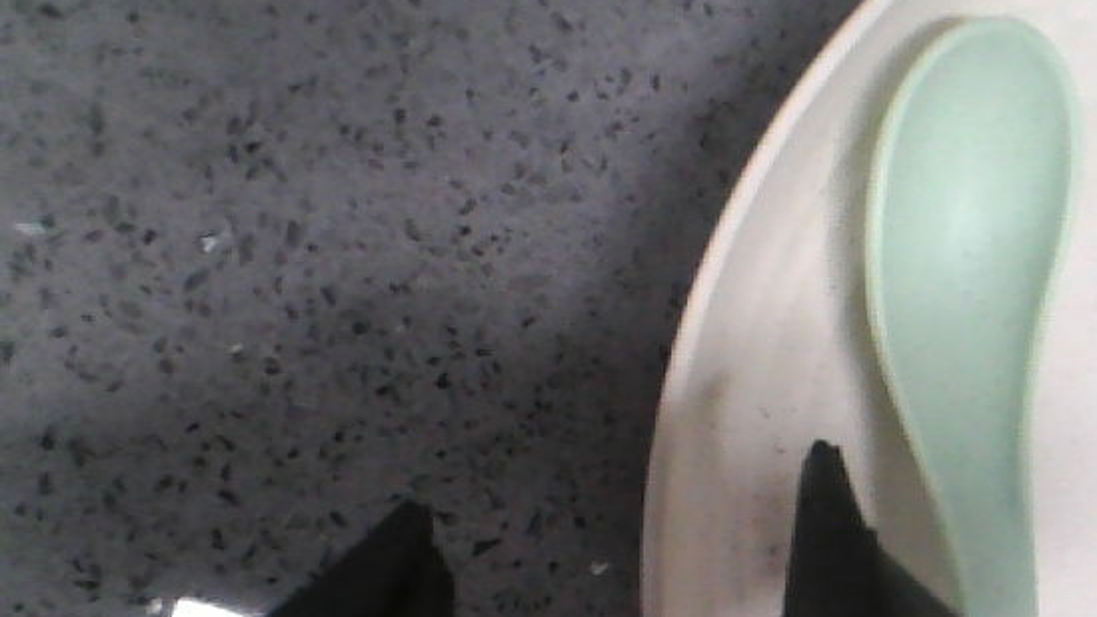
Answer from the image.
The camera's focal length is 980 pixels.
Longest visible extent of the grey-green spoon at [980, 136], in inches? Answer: Measured along its longest side, the grey-green spoon at [980, 136] is about 3.3 in.
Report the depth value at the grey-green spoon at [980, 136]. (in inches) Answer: The camera sees the grey-green spoon at [980, 136] at a depth of 6.3 in.
